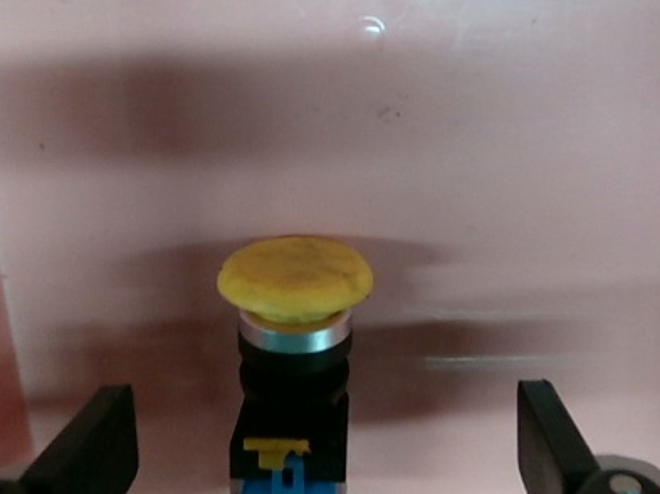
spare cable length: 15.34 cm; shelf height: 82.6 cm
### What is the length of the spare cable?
The spare cable is 15.34 cm long.

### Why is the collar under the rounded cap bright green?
It isn't green; it's silver.

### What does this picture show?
A mushroom-shaped push button with a yellow top, a silver collar and a black body lies on a shiny pinkish surface, with dark gripper fingers at the lower left and right.

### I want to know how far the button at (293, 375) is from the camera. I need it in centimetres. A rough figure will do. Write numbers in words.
Sixteen centimetres

